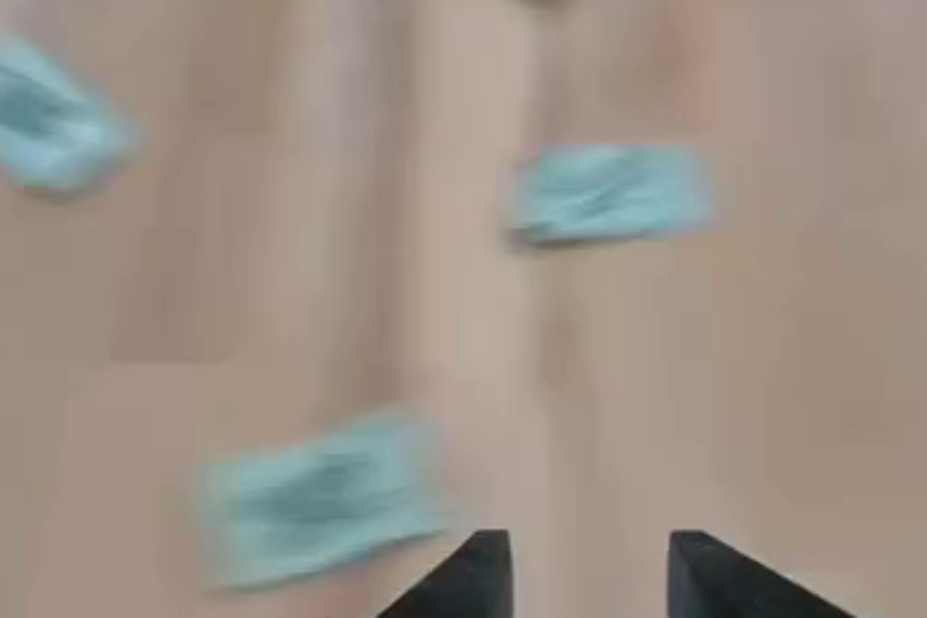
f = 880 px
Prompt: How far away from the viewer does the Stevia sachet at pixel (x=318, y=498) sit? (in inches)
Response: 8.9

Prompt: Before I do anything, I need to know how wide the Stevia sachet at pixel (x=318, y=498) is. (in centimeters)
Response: 3.4

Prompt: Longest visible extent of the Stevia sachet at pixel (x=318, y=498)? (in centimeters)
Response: 6.0

